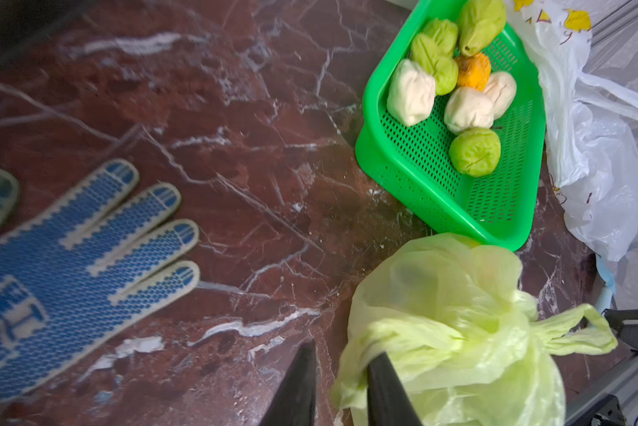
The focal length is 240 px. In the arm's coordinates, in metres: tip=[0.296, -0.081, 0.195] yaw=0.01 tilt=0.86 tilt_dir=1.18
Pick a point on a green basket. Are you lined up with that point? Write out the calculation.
Green basket: pixel (484, 207)
Where the gripper would land, going straight down: (342, 354)
Gap right in the picture ≈ 0.295 m
Gap up in the picture ≈ 0.141 m
Picture right, in the arm's axes = (cos(yaw), sin(yaw)) = (cos(0.01), sin(0.01)) = (1.000, 0.010)
Picture up, in the arm's axes = (-sin(yaw), cos(yaw)) = (-0.010, 1.000)
Move = gap right × picture right + gap up × picture up = 0.295 × (1.000, 0.010) + 0.141 × (-0.010, 1.000) = (0.294, 0.144) m
Target = tip + move = (0.296, -0.081) + (0.294, 0.144) = (0.590, 0.063) m
Length of the move = √(0.294² + 0.144²) = 0.327 m
Lined up (within 0.02 m)? 0.327 ≥ 0.02, so no
